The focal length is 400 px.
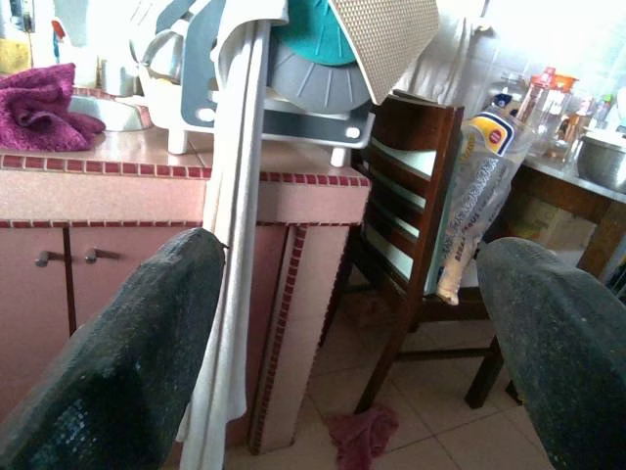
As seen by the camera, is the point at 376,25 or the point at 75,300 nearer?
the point at 376,25

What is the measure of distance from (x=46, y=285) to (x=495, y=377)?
3.770ft

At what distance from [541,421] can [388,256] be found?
90.0 cm

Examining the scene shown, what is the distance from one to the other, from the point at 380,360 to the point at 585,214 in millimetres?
679

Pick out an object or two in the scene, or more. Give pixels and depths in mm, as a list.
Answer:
- red rag (363,431): 1017 mm

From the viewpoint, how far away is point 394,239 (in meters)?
0.92

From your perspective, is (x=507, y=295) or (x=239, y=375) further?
(x=239, y=375)

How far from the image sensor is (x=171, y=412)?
0.07 m

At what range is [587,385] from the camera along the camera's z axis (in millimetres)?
63

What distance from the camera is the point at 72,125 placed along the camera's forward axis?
20.62 inches

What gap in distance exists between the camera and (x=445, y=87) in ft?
4.43

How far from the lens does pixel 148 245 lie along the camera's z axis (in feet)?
1.97

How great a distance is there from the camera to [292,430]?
0.94m

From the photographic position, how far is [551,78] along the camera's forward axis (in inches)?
48.61

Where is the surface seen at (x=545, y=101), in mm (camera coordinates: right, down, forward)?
(727, -399, 1204)

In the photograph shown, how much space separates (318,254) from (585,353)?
653 mm

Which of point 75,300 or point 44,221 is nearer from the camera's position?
point 44,221

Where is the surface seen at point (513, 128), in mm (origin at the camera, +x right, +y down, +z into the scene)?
(465, -233, 895)
